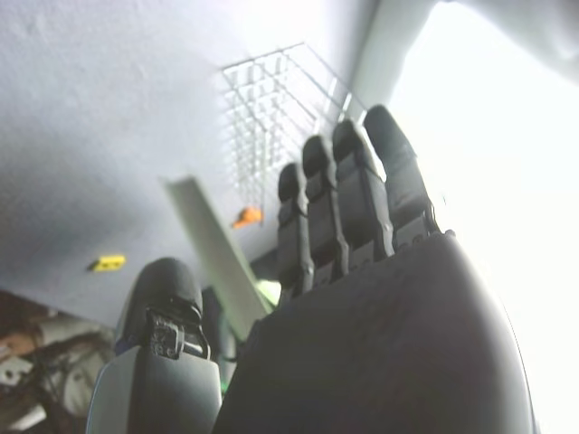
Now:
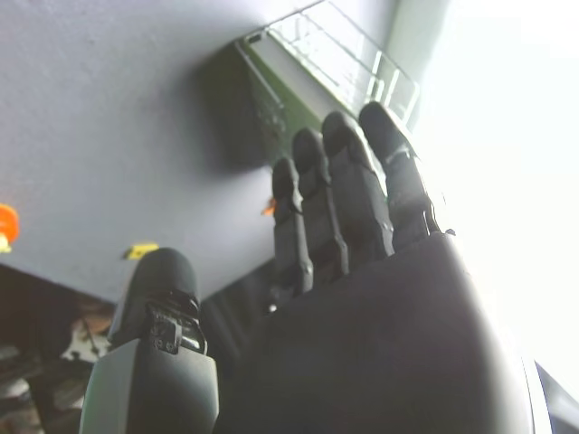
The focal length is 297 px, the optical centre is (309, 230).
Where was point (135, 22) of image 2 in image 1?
[126, 54]
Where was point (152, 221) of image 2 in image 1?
[121, 233]
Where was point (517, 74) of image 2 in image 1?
[464, 119]
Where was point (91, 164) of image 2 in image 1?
[68, 179]
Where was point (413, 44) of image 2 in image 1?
[378, 83]
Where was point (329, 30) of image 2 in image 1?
[304, 67]
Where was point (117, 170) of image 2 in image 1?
[92, 185]
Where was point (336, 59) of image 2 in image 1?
[308, 91]
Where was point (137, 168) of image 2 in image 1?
[113, 183]
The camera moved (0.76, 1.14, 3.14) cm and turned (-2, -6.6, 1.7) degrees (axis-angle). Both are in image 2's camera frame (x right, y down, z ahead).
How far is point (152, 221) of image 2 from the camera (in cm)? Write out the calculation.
In image 1: (121, 233)
Lens distortion: small
Without the rotation = (121, 233) rotated by (2, 6.6, -1.7) degrees = (166, 228)
Parallax in x = 166 - 152 = 14 px
Pixels from centre = 166 - 309 = -143 px
Depth = (focal length * move right - pixels from centre * move ahead) / parallax = (297 * 0.76 - (-143) * 3.14) / 14 = (225.72 - (-449.02)) / 14 = 674.74 / 14 = 48.2 cm
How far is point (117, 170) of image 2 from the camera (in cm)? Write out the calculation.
In image 1: (92, 185)
Lens distortion: small
Without the rotation = (92, 185) rotated by (2, 6.6, -1.7) degrees = (138, 184)
Parallax in x = 138 - 117 = 21 px
Pixels from centre = 138 - 309 = -171 px
Depth = (focal length * move right - pixels from centre * move ahead) / parallax = (297 * 0.76 - (-171) * 3.14) / 21 = (225.72 - (-536.94)) / 21 = 762.66 / 21 = 36.3 cm
